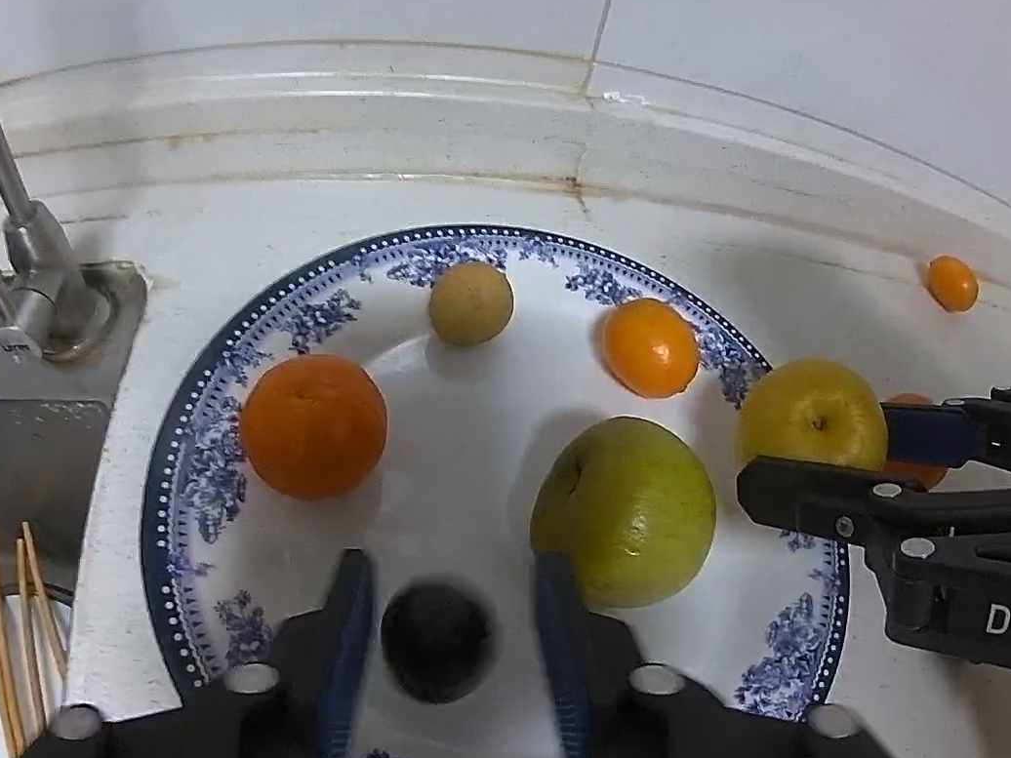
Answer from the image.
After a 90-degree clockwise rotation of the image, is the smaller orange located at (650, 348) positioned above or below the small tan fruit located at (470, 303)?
below

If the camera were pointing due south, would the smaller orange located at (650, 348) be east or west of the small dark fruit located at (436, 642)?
west

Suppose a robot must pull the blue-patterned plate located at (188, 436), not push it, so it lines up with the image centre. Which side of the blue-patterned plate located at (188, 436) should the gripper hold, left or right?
right

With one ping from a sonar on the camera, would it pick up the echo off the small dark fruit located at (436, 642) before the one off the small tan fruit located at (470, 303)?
yes

